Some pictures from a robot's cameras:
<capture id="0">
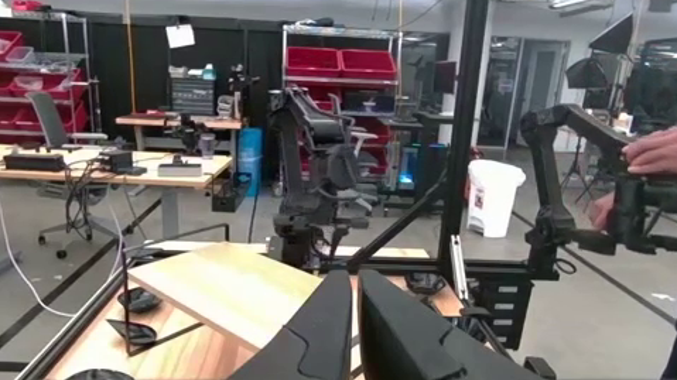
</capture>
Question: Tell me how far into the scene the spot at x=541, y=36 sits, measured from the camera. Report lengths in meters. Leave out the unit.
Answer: 5.19

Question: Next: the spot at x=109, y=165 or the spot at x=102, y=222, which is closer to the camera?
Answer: spot at x=109, y=165

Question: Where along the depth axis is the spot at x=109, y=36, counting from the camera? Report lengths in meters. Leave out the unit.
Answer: 4.44

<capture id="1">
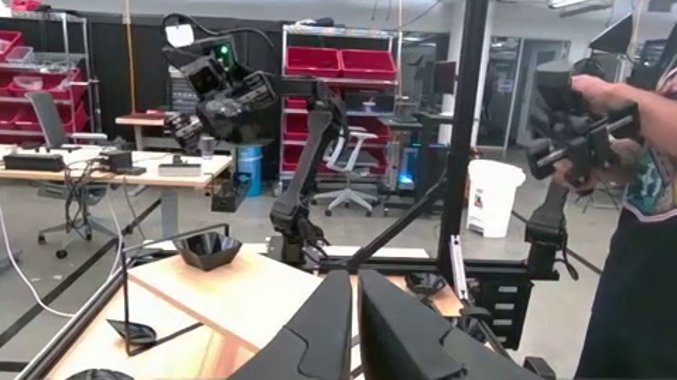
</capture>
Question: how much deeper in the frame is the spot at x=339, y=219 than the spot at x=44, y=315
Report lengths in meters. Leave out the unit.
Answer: 1.75

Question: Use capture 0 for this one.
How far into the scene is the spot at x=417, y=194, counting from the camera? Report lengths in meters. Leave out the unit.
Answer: 4.37

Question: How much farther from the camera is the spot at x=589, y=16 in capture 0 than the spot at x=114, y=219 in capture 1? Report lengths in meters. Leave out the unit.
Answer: 2.16

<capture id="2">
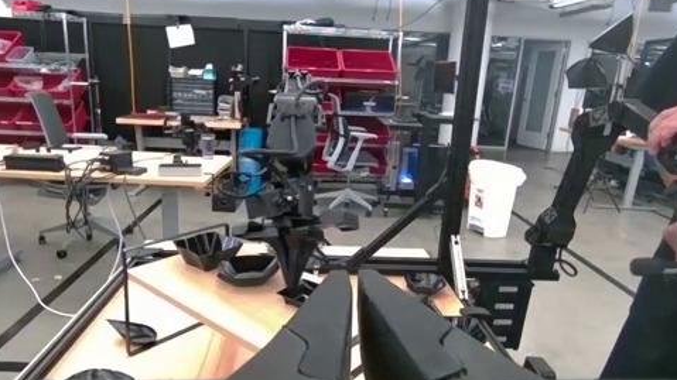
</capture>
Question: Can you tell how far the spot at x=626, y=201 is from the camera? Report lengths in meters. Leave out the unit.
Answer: 5.07

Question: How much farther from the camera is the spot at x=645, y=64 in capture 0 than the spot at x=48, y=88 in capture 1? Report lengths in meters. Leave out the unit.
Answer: 0.79

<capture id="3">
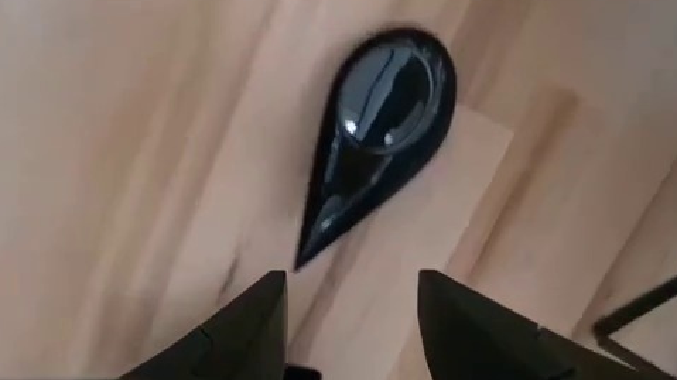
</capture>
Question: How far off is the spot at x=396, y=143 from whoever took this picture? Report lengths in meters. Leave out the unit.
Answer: 0.17

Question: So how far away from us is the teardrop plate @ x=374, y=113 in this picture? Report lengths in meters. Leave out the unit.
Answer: 0.16

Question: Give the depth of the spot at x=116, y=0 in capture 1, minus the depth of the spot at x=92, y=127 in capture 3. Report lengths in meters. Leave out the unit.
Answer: 4.32

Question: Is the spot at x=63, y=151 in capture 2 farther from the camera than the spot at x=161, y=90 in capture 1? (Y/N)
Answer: N

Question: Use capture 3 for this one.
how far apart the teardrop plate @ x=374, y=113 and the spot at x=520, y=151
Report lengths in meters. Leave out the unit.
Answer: 0.08

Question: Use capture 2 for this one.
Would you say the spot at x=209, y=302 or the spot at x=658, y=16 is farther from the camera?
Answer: spot at x=658, y=16

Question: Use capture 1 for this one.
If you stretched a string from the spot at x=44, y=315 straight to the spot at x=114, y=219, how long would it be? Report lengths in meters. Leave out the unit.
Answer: 0.90

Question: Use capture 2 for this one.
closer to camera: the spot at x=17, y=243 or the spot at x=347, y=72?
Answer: spot at x=17, y=243

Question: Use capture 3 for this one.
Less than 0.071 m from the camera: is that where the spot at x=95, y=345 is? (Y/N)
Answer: N

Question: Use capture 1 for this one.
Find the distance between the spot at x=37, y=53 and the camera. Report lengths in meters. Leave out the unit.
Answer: 4.30

